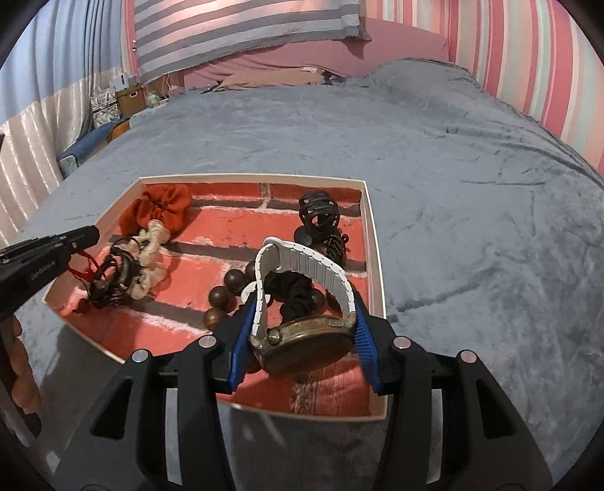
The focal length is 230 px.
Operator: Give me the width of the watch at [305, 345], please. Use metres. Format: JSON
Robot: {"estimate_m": 0.05}
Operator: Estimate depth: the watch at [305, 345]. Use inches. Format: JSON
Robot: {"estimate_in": 3}
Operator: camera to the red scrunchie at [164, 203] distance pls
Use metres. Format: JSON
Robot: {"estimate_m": 0.24}
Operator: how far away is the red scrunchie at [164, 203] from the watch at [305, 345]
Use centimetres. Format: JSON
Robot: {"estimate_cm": 24}
